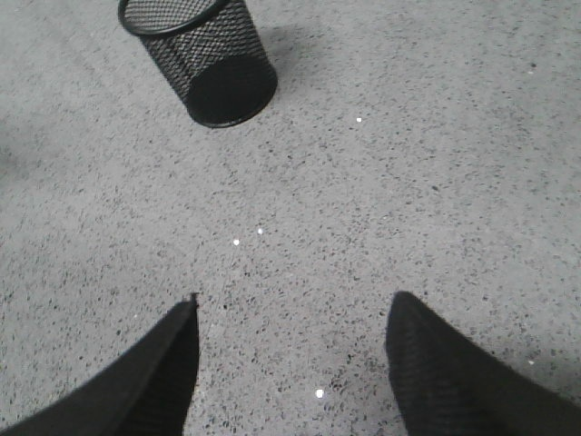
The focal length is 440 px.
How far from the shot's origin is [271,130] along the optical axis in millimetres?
348

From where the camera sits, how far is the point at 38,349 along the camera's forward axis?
298 millimetres

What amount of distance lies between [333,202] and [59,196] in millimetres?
230

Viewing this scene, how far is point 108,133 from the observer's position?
0.40m

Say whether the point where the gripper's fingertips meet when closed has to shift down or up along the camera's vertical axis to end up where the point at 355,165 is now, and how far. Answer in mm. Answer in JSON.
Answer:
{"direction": "up", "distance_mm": 62}

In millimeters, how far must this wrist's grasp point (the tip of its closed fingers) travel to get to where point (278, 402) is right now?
145

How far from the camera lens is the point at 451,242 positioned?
0.865 ft

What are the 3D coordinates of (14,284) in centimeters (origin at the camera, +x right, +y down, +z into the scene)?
(-20.7, 5.6, 33.3)

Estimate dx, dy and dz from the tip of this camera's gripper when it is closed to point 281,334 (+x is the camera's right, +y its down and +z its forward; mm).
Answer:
(-8, 42, 144)

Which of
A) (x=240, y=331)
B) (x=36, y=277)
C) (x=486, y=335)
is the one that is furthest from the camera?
(x=36, y=277)

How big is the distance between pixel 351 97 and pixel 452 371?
29.1 centimetres

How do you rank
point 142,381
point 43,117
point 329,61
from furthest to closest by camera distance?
point 43,117, point 329,61, point 142,381

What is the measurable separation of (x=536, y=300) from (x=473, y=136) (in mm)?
114

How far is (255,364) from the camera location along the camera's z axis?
25.6cm

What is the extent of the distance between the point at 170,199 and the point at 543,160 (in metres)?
0.26

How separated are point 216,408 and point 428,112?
9.33 inches

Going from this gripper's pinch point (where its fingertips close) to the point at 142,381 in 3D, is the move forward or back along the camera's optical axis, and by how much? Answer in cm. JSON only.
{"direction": "back", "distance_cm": 4.0}

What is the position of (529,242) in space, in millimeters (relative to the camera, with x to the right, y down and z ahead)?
(133, 19, 252)

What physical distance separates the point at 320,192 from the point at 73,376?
0.646 feet

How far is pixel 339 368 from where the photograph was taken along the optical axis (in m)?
0.24

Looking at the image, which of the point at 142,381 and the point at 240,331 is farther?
the point at 240,331

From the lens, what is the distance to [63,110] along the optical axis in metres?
0.43

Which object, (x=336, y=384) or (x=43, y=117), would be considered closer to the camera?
(x=336, y=384)

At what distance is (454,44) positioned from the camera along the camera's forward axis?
1.130 feet

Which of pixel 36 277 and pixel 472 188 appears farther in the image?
pixel 36 277

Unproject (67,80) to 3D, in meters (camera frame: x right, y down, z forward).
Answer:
(-0.229, -0.129, 0.453)

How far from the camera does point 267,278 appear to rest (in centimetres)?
28.2
